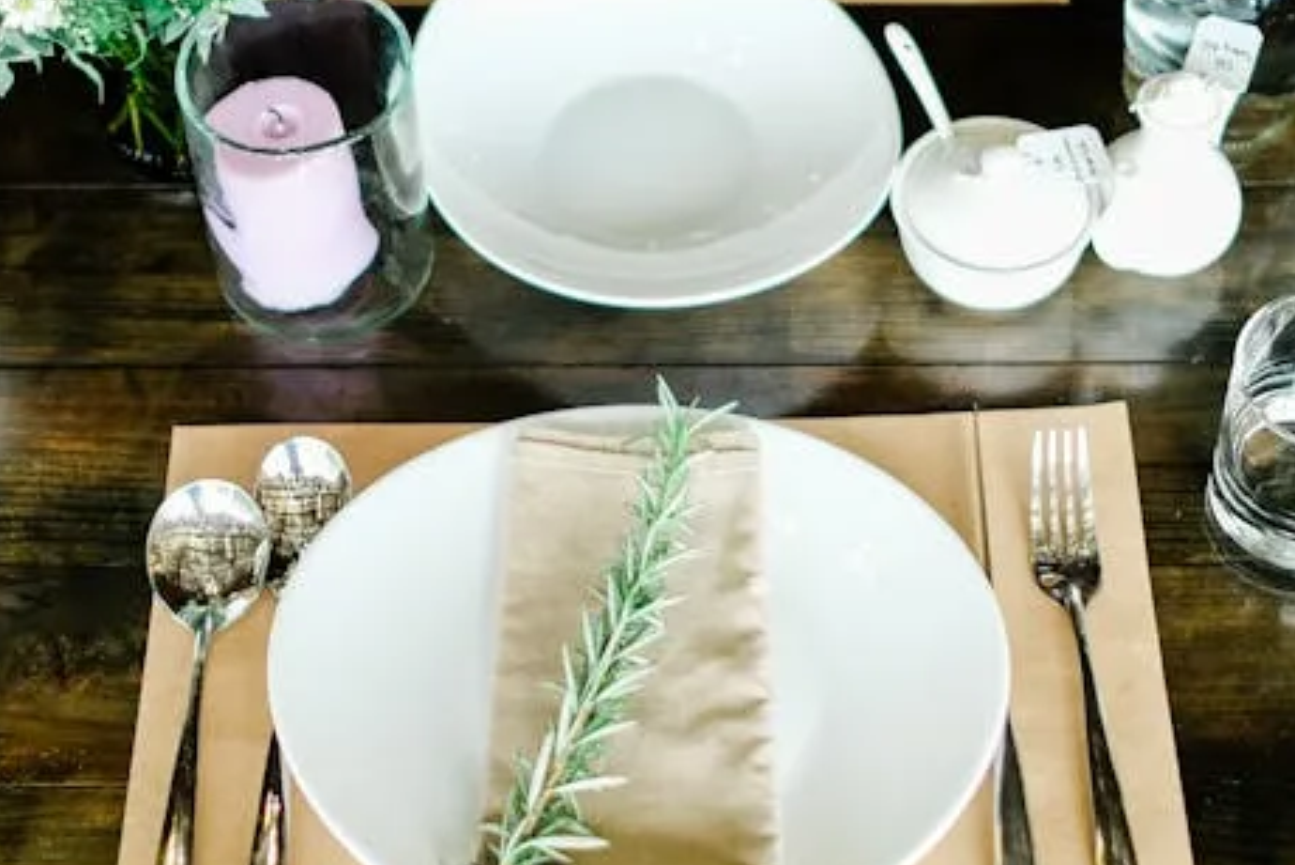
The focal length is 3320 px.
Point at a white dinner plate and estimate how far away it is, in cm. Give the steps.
Position in the image: (829, 652)
Endpoints: (271, 674), (1003, 680)
Apparent span = √((1003 - 271)² + (680 - 674)²) = 732 px
Actual span ≈ 25.8 cm
Depth = focal length × actual span / apparent span = 3320 × 25.8 / 732 = 117.0 cm
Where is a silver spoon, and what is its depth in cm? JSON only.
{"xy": [294, 525], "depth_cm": 122.8}
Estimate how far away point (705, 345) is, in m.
1.288
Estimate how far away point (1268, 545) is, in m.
1.214
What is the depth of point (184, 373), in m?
1.285
